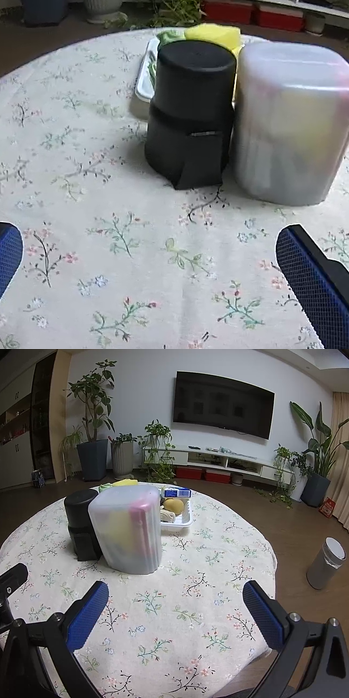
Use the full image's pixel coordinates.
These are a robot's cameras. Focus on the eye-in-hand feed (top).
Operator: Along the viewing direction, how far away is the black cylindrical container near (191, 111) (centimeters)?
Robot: 25.2 centimeters
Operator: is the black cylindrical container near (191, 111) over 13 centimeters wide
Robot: no
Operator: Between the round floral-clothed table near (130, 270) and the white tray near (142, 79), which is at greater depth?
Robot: the white tray
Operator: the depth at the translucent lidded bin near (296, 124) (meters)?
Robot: 0.219 meters
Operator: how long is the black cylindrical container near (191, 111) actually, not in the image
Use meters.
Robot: 0.136 meters
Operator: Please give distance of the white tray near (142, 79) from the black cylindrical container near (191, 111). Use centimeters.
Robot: 14.2 centimeters
